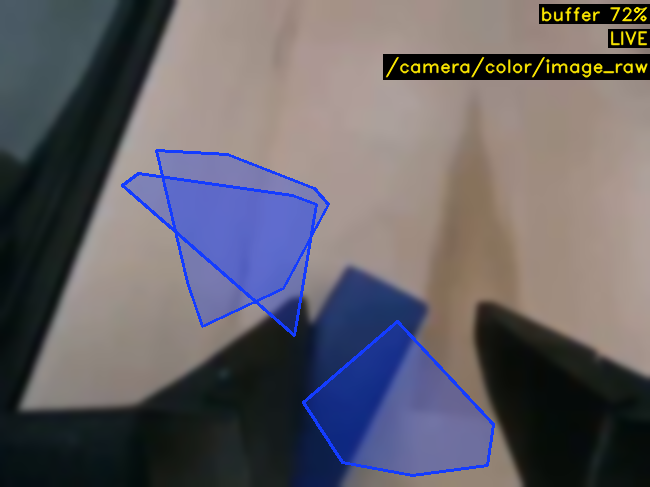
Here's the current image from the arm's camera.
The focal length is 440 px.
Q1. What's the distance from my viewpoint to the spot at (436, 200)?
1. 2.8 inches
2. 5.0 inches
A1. 2

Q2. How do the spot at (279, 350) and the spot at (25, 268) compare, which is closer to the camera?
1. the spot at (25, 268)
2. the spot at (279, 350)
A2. 2

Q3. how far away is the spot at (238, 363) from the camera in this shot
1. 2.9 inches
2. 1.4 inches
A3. 1

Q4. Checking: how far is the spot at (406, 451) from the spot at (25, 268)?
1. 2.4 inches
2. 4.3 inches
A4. 2

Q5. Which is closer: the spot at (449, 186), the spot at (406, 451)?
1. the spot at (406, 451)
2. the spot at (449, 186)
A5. 1

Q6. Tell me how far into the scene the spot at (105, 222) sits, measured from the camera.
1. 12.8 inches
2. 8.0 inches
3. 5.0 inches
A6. 3

